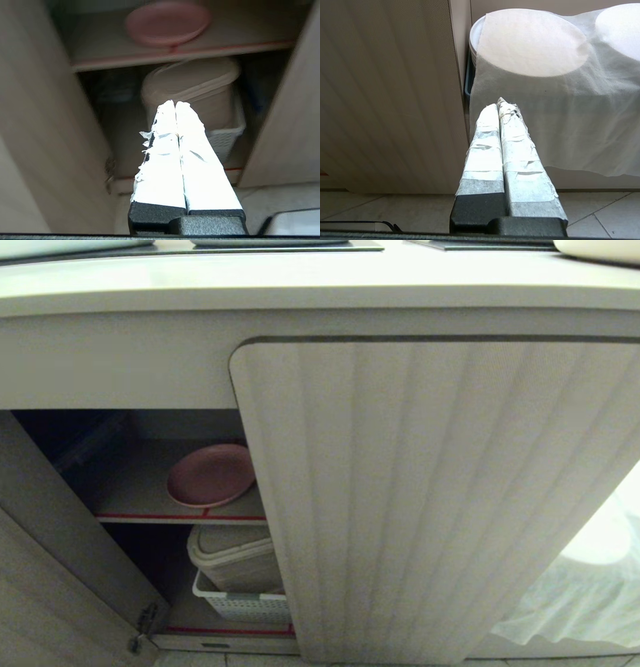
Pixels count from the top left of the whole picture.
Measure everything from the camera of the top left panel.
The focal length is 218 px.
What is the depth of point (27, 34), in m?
0.313
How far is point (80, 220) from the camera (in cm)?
44.8
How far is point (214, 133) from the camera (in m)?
0.592
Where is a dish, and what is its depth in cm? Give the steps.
Position in the image: (168, 22)
Edges: (125, 23), (208, 23)
Span in pixels = 208 - 125 = 83 px
Real span ~ 19.9 cm
Depth = focal length * real span / span in pixels = 218 * 19.9 / 83 = 52.3 cm
